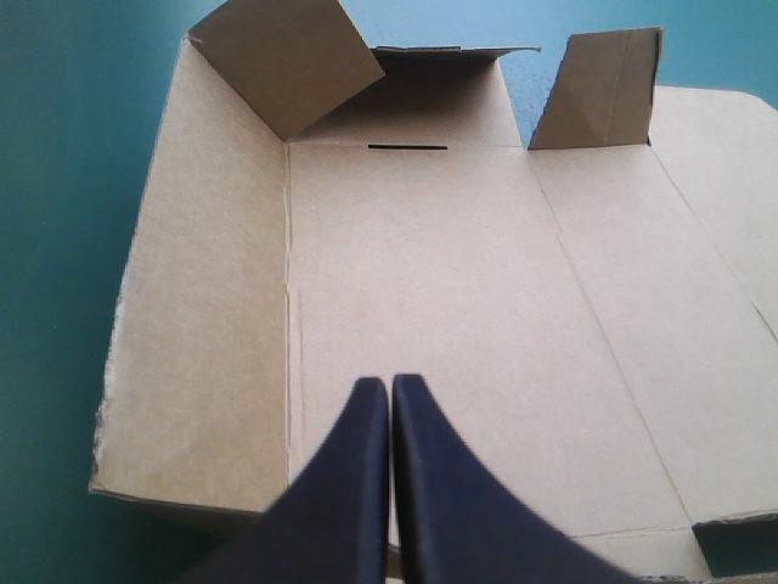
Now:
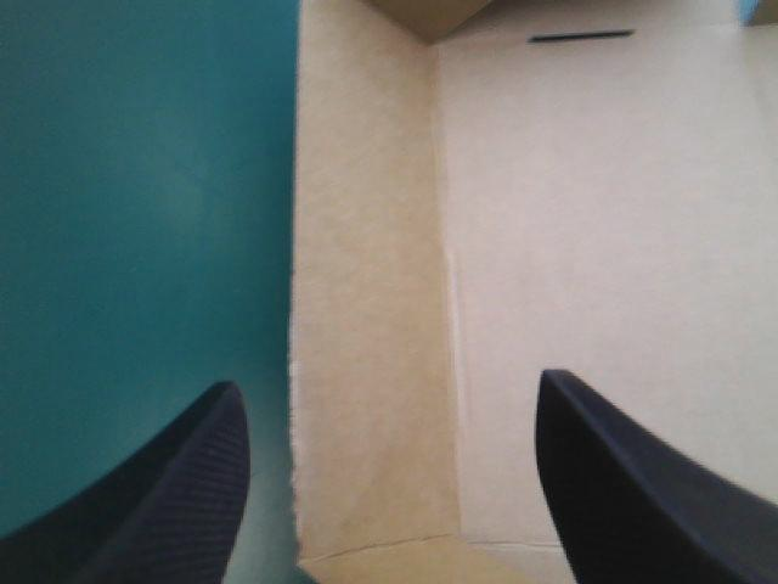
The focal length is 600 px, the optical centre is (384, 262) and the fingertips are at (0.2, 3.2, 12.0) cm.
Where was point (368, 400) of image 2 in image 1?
[197, 371]
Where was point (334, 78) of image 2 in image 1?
[198, 119]
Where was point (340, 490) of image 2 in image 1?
[154, 439]
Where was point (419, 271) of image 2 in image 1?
[262, 292]
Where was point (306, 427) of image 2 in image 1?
[125, 366]
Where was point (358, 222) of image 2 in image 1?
[205, 225]
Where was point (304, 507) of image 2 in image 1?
[109, 436]
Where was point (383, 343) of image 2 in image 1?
[219, 331]
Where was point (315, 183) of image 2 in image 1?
[168, 179]
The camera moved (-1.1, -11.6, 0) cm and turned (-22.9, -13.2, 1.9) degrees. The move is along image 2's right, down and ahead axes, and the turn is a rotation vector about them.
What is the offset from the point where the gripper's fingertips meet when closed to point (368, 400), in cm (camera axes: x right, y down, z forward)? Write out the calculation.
Match in image 1: (197, 371)
Lens distortion: small
With the camera's turn undone = (197, 371) rotated by (22.9, 13.2, -1.9) degrees = (341, 131)
Shift in y = 131 - 400 = -269 px
Pixels from centre = 131 - 262 = -131 px
Depth = (focal length · move down - pixels from centre · move ahead) / shift = (600 · (-11.6) - (-131) · 0) / (-269) = (-6960 - 0) / (-269) = -6960 / (-269) = 25.9 cm
Right of the camera = (x - centre x) · depth / focal length = (368 - 384) · 25.9 / 600 = -0.7 cm
Down from the camera = (y - centre y) · depth / focal length = (400 - 262) · 25.9 / 600 = 6.0 cm
Offset = (right, down, depth) - fingertips = (-0.7, 6.0, 25.9) - (0.2, 3.2, 12.0) = (-0.9, 2.8, 13.9) cm
Would closing now pinch that exact spot? no
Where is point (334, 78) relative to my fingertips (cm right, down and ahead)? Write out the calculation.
Match in image 1: (198, 119)
Lens distortion: small
With the camera's turn undone = (198, 119) rotated by (22.9, 13.2, -1.9) degrees = (312, -158)
Shift in y = -158 - 78 = -236 px
Pixels from centre = -158 - 262 = -420 px
Depth = (focal length · move down - pixels from centre · move ahead) / shift = (600 · (-11.6) - (-420) · 0) / (-236) = (-6960 - 0) / (-236) = -6960 / (-236) = 29.5 cm
Right of the camera = (x - centre x) · depth / focal length = (334 - 384) · 29.5 / 600 = -2.5 cm
Down from the camera = (y - centre y) · depth / focal length = (78 - 262) · 29.5 / 600 = -9.0 cm
Offset = (right, down, depth) - fingertips = (-2.5, -9.0, 29.5) - (0.2, 3.2, 12.0) = (-2.7, -12.2, 17.5) cm
Would closing now pinch that exact spot? no
